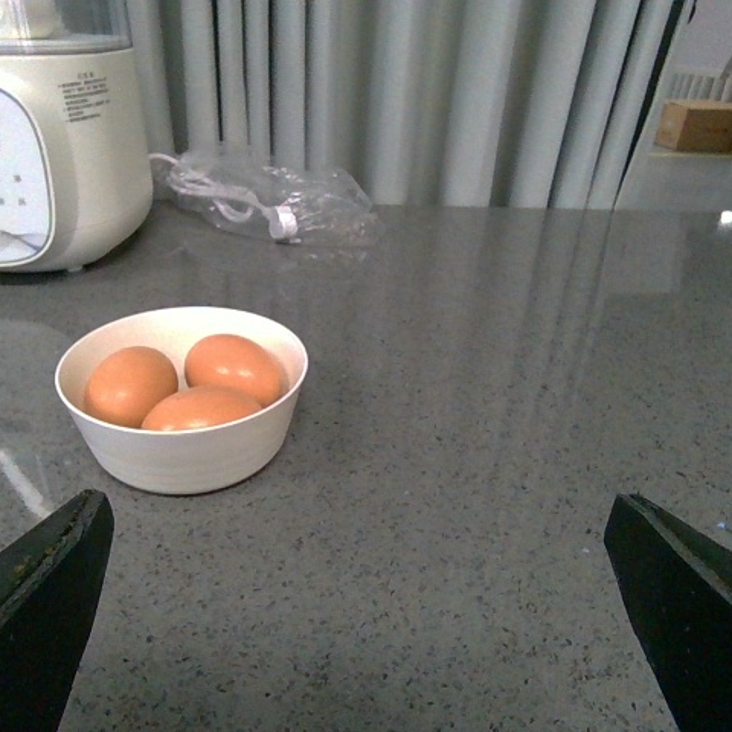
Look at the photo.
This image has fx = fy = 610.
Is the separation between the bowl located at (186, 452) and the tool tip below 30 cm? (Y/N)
Y.
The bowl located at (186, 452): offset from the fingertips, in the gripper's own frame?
5.5 cm left / 8.3 cm down / 12.4 cm forward.
